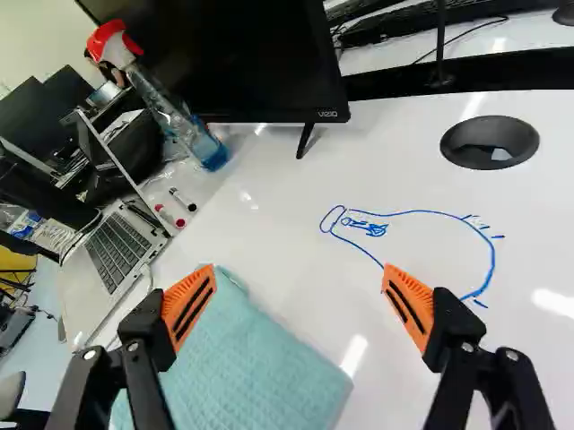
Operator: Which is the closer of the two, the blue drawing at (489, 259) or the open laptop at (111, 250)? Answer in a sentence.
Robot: The nearer one is the blue drawing.
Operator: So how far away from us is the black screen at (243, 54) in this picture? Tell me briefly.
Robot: Close to 30 centimeters.
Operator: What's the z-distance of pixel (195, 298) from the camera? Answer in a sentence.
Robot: I'd say 15 centimeters.
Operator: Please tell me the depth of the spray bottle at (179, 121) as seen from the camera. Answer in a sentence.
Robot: Its depth is about 40 centimeters.
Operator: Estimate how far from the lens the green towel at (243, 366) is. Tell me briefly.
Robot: Estimated at 19 centimeters.
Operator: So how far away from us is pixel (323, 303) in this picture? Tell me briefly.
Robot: About 22 centimeters from the camera.
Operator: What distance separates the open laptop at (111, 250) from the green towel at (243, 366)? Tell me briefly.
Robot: Somewhere around 42 centimeters.
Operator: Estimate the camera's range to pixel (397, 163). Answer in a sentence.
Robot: It's about 28 centimeters away.
